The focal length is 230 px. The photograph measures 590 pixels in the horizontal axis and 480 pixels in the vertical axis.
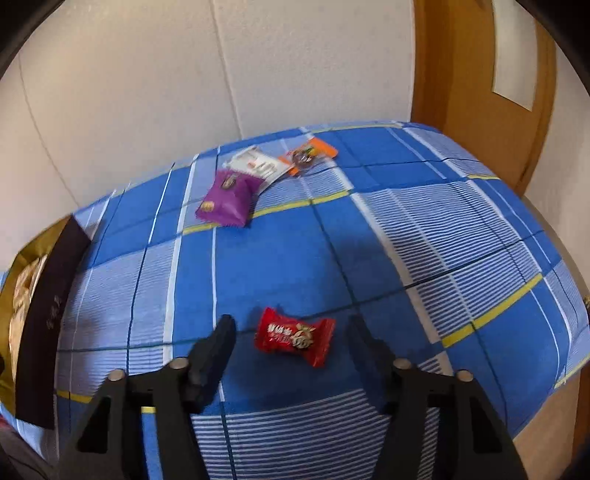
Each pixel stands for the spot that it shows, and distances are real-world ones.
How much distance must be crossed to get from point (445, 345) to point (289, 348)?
100 millimetres

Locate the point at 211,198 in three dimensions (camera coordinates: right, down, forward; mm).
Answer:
(-72, -54, 193)

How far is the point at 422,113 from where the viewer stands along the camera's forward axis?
1.213 ft

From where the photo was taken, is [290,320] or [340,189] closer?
[290,320]

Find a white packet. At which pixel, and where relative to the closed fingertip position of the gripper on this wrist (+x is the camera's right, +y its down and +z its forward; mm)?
(258,164), offset (-37, -142, 111)

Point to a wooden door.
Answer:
[479,92]

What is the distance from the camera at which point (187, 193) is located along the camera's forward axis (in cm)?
24.5

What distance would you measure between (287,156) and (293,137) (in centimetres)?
7.8

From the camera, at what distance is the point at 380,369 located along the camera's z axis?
7.0 cm

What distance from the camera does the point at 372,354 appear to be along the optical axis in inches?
3.03

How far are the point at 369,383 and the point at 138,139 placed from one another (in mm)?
447

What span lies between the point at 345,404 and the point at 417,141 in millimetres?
350

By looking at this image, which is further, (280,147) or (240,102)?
(240,102)

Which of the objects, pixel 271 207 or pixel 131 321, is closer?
pixel 131 321

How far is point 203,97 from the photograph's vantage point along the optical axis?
0.278 metres

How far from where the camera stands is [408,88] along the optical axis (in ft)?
1.049

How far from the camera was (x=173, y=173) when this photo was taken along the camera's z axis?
0.941 feet

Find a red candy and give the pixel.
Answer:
(295,336)

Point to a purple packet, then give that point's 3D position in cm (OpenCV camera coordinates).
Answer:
[229,201], at (-5.3, -4.9, 18.8)

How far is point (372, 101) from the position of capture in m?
0.342

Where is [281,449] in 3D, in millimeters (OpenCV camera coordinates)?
(-5, 104, 91)

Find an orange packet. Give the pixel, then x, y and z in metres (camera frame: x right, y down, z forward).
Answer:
(308, 155), at (0.020, -0.113, 0.231)
